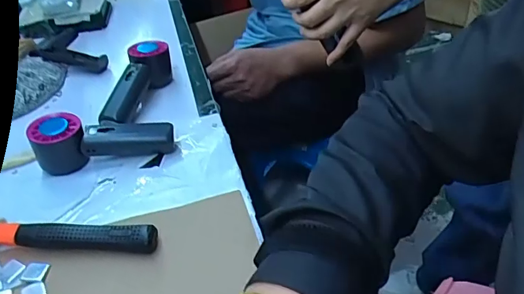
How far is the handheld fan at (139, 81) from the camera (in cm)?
61.7
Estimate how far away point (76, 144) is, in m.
0.504
